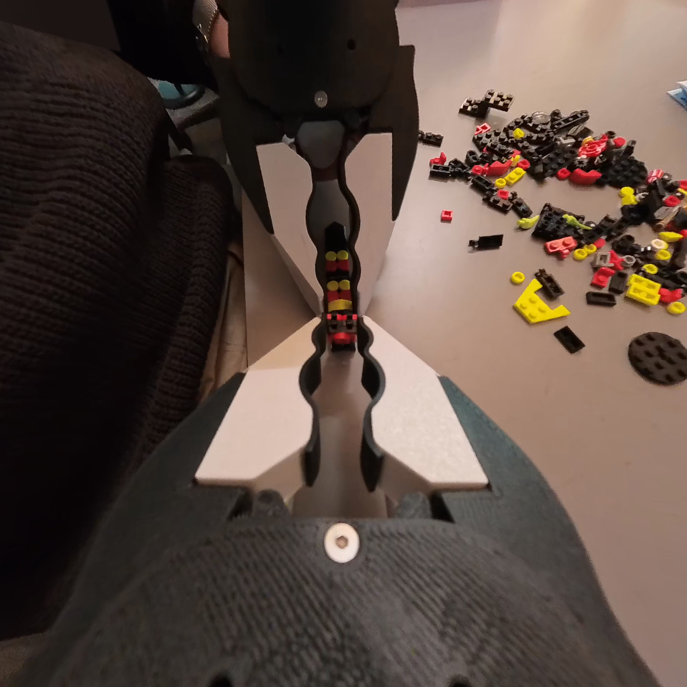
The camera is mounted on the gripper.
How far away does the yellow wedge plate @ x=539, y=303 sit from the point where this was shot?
~189 mm.
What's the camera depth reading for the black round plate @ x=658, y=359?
~172 mm.
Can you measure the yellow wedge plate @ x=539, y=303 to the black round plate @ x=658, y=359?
~71 mm.
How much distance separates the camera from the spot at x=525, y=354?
~181 mm.
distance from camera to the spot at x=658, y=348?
~174 mm.
